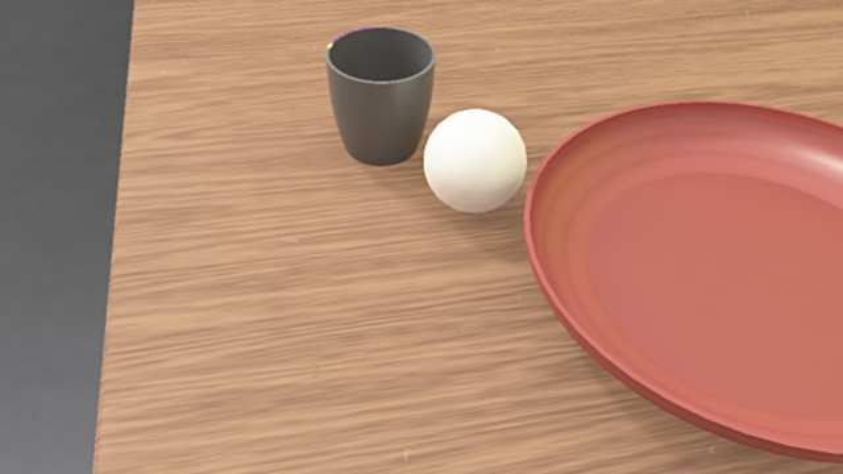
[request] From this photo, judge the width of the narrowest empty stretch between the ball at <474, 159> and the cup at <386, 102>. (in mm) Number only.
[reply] 13
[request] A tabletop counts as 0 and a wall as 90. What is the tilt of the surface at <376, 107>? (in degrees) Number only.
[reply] 87
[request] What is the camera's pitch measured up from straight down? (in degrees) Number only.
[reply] 47
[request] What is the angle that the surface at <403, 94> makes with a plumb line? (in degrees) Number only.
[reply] 1
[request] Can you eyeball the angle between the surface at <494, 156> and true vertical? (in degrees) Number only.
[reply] 42
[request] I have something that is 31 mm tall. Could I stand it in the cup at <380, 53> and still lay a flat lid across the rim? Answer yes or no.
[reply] Yes
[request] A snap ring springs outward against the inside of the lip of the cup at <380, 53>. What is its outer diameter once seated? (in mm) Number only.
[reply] 45
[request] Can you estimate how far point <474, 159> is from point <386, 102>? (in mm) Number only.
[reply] 49
